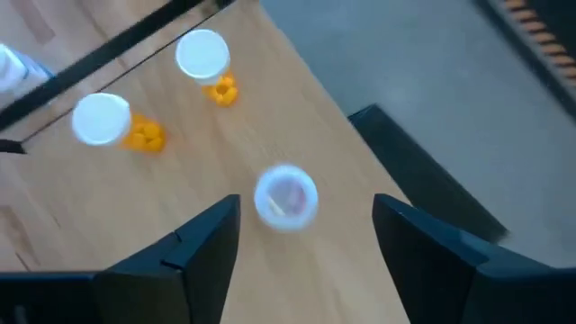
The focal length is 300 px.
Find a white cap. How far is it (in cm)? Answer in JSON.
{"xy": [202, 54], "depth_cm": 15.2}
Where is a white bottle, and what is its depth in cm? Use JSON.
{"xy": [24, 75], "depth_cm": 30.2}
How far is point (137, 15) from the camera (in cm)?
36.9
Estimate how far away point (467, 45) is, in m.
1.265
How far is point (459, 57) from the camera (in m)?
1.257
